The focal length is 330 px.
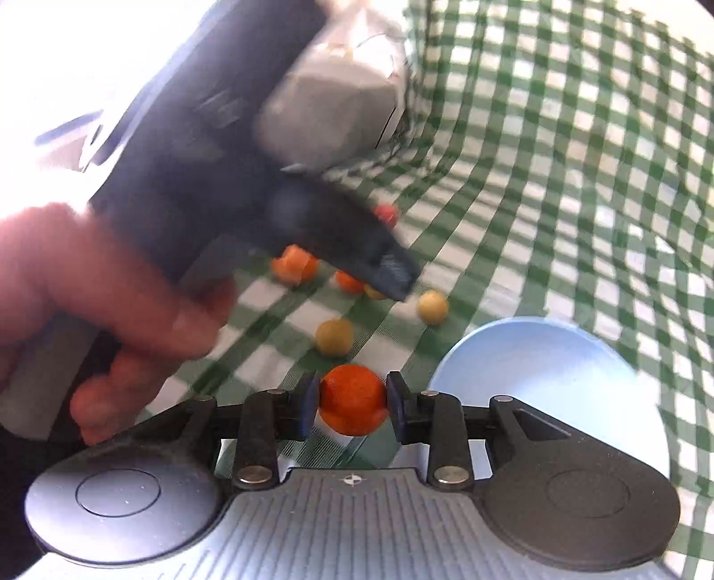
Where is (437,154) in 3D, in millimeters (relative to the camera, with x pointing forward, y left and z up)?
(523, -146, 248)

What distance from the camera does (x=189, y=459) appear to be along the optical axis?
2.26 inches

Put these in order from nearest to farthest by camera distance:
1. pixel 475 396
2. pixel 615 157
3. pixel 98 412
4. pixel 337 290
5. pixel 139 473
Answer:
1. pixel 139 473
2. pixel 98 412
3. pixel 475 396
4. pixel 337 290
5. pixel 615 157

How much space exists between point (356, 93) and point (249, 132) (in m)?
0.384

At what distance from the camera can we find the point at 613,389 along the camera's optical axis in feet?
0.661

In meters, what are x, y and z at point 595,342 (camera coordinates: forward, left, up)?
(0.221, -0.201, -0.036)

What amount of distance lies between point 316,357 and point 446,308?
0.355ft

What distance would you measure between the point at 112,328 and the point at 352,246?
2.91 inches

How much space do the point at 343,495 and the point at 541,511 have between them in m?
0.036

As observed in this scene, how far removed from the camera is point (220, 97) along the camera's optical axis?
65 millimetres

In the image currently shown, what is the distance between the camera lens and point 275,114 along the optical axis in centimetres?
30.9

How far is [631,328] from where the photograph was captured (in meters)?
0.271

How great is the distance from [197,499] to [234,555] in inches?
0.60

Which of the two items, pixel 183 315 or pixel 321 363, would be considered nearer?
pixel 183 315

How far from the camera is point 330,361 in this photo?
9.16 inches

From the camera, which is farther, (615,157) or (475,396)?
(615,157)

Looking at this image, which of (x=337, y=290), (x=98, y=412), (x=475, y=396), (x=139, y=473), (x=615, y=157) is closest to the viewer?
(x=139, y=473)

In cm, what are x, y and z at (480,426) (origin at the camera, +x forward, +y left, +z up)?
(8.8, -3.7, -3.7)

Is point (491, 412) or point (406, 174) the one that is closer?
point (491, 412)

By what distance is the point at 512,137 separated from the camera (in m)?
0.475

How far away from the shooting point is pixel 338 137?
1.328 feet

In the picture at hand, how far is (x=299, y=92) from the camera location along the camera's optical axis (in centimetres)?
32.7

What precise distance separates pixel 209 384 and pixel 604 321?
0.371m
